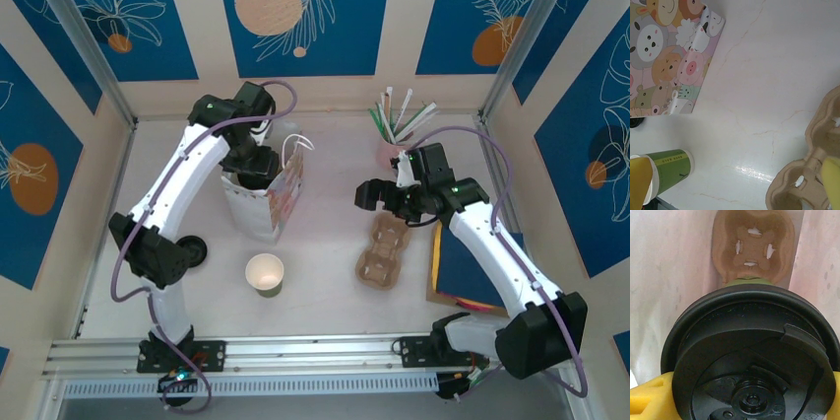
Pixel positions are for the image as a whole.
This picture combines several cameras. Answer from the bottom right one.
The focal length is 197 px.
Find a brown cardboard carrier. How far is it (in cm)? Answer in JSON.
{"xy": [754, 240], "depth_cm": 30.0}
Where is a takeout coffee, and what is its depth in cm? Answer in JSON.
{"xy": [751, 363], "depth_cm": 7.4}
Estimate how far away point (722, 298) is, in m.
0.08
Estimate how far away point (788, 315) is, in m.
0.08
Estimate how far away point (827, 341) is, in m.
0.09
